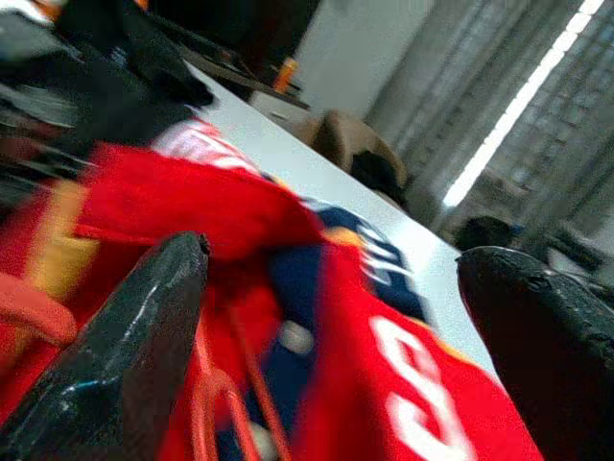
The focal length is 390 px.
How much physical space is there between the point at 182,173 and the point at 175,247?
0.244ft

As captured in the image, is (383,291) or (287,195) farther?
(383,291)

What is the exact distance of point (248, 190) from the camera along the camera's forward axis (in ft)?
0.552

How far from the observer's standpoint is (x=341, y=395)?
165 millimetres

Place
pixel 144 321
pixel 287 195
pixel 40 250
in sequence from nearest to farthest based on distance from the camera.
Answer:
pixel 144 321 < pixel 40 250 < pixel 287 195

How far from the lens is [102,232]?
0.448 ft

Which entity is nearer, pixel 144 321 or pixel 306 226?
pixel 144 321

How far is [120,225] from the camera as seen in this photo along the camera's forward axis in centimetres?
13.9

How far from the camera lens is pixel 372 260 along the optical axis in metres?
0.301

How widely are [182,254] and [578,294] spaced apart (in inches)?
3.06

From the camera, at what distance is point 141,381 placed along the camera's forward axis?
62 mm

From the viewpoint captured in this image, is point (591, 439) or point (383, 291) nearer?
point (591, 439)

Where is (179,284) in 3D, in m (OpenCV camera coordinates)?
(-0.025, 0.011, 0.076)

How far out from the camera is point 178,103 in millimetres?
439

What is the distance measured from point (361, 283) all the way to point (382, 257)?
0.350 feet

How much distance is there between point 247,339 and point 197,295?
0.374 feet

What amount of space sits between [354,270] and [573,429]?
0.142m

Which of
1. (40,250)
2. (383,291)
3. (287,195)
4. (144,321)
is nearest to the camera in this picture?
(144,321)

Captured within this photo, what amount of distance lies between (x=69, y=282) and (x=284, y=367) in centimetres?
9.7

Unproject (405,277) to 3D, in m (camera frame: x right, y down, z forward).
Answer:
(0.080, 0.041, 0.316)

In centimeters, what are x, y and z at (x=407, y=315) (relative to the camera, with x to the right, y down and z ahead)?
(7.0, 6.2, 27.1)

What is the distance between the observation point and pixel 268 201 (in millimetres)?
176

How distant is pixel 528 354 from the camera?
3.13 inches
